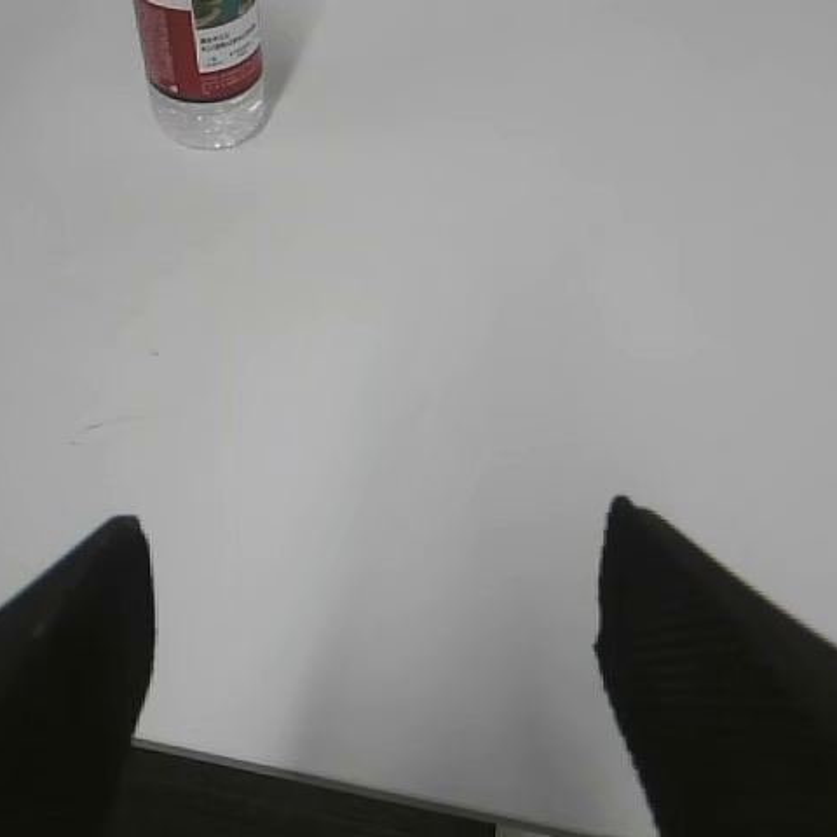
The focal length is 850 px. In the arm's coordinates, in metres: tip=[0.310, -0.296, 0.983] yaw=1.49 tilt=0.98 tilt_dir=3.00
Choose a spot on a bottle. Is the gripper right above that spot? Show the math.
Bottle: pixel (201, 44)
Spot straight below the gripper: (312, 781)
Offset right in the image: about -0.065 m
Offset up in the image: about 0.330 m
Image right, in the arm's axes = (cos(yaw), sin(yaw)) = (cos(1.49), sin(1.49)) = (0.081, 0.997)
Image up, in the arm's axes = (-sin(yaw), cos(yaw)) = (-0.997, 0.081)
Move = offset right * image right + offset up * image up = -0.065 * (0.081, 0.997) + 0.330 * (-0.997, 0.081) = (-0.334, -0.038) m
Target = tip + move = (0.310, -0.296) + (-0.334, -0.038) = (-0.024, -0.334) m
Distance to move = sqrt((-0.334)^2 + (-0.038)^2) = 0.336 m
Lined up (within 0.02 m)? 0.336 >= 0.02, so no
